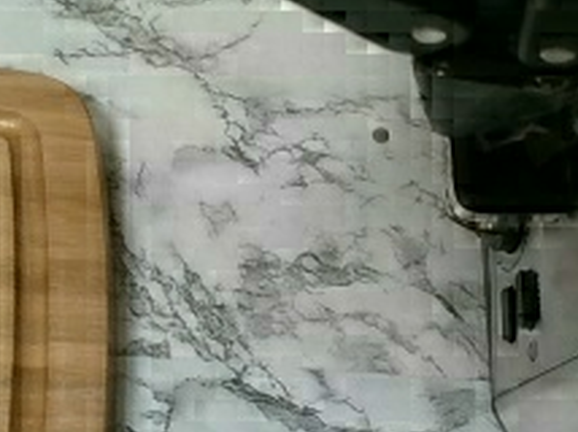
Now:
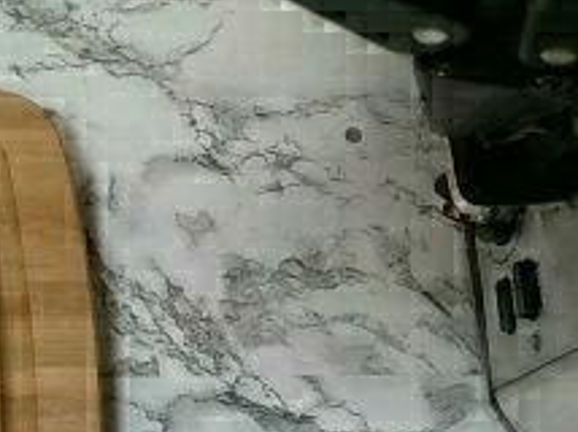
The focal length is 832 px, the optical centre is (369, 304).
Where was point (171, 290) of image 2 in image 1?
[188, 276]
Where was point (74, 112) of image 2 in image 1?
[111, 98]
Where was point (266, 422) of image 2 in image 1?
[269, 411]
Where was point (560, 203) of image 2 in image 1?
[560, 215]
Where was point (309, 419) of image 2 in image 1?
[312, 412]
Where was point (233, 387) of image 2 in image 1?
[240, 375]
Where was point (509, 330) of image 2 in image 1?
[510, 338]
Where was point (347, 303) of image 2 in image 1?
[359, 301]
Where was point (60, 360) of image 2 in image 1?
[73, 336]
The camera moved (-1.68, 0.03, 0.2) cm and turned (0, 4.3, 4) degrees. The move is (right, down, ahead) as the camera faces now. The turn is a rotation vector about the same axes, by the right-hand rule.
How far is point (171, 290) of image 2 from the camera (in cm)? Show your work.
Same point in image 1: (188, 276)
Lens distortion: small
Without the rotation = (188, 276) rotated by (0, -4.3, -4) degrees = (120, 291)
Shift in x = 120 − 171 = -51 px
Pixels from centre = 120 − 369 = -249 px
Depth = (focal length × move right − pixels from centre × move ahead) ÷ shift = (832 × (-1.68) − (-249) × 0.2) ÷ (-51) = (-1397.76 − (-49.8)) ÷ (-51) = -1347.96 ÷ (-51) = 26.4 cm
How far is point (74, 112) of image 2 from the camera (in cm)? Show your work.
Same point in image 1: (111, 98)
Lens distortion: small
Without the rotation = (111, 98) rotated by (0, -4.3, -4) degrees = (27, 114)
Shift in x = 27 − 74 = -47 px
Pixels from centre = 27 − 369 = -342 px
Depth = (focal length × move right − pixels from centre × move ahead) ÷ shift = (832 × (-1.68) − (-342) × 0.2) ÷ (-47) = (-1397.76 − (-68.4)) ÷ (-47) = -1329.36 ÷ (-47) = 28.3 cm
